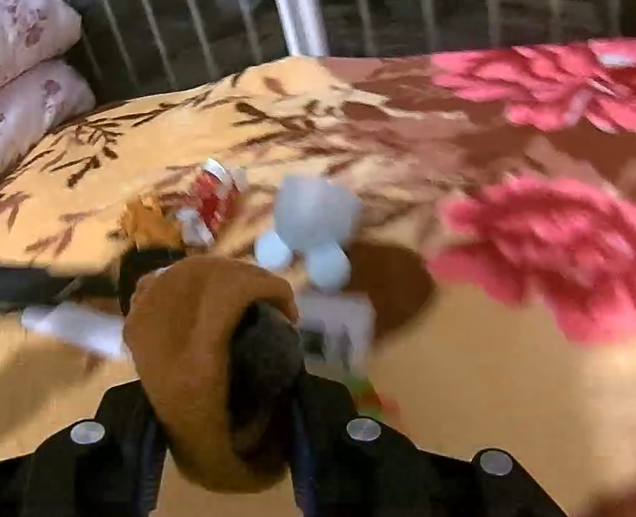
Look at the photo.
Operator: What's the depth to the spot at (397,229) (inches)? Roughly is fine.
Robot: 13
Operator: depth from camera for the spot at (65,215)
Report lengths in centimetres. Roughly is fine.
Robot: 43
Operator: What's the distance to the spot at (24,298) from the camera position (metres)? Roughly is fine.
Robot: 0.16
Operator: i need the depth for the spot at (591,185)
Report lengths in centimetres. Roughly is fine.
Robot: 33
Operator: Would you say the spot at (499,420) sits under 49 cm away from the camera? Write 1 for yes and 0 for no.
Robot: 1
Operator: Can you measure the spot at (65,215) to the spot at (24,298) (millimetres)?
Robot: 311
